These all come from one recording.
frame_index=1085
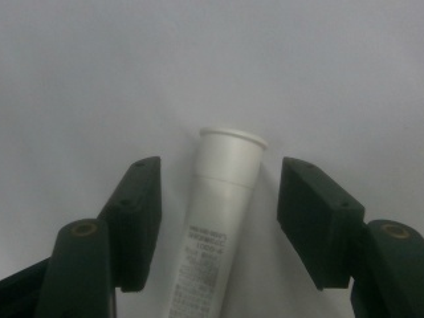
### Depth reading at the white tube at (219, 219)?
It's 9.8cm away.

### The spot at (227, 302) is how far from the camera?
Close to 11.2cm.

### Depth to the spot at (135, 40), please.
It's about 13.9cm away.

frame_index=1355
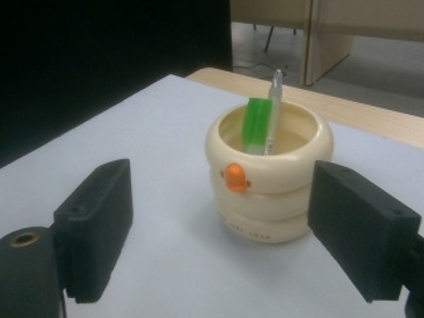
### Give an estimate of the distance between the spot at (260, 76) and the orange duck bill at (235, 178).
Roughly 189.6cm in a straight line.

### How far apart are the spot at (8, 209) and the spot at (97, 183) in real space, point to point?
Around 35.8cm.

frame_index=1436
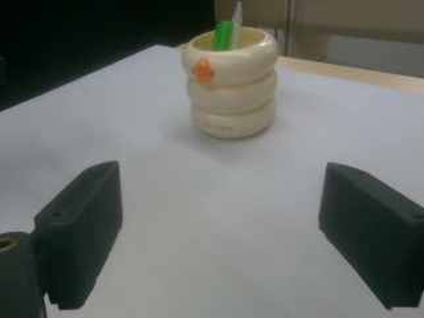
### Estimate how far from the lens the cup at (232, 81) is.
28.1cm or so.

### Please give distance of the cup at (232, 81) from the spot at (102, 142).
About 18.1cm apart.

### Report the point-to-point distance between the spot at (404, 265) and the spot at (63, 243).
About 7.1cm apart.

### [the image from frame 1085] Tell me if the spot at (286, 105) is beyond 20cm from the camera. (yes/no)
no

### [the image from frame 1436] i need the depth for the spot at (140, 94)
That's 45.1cm.

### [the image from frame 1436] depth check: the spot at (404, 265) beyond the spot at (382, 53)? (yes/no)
no

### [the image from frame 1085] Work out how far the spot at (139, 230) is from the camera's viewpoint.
6.9cm.

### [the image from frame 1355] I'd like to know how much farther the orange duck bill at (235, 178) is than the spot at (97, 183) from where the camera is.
14.2cm behind.

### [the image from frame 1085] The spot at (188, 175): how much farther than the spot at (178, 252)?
The spot at (188, 175) is 2.4cm farther back.

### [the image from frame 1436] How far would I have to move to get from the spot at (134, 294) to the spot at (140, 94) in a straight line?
Roughly 32.7cm.

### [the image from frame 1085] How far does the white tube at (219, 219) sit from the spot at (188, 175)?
About 3.2cm, straight-line.

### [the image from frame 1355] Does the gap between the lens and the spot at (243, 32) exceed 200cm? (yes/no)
yes

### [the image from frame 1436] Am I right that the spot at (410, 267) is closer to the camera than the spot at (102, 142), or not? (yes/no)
yes

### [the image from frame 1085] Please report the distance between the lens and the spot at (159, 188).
Somewhere near 11.2cm.

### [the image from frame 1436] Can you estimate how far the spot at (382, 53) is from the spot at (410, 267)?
I get 251.4cm.

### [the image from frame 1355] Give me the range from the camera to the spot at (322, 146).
The depth is 21.5cm.

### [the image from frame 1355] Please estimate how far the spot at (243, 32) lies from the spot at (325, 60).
Just about 111.1cm.

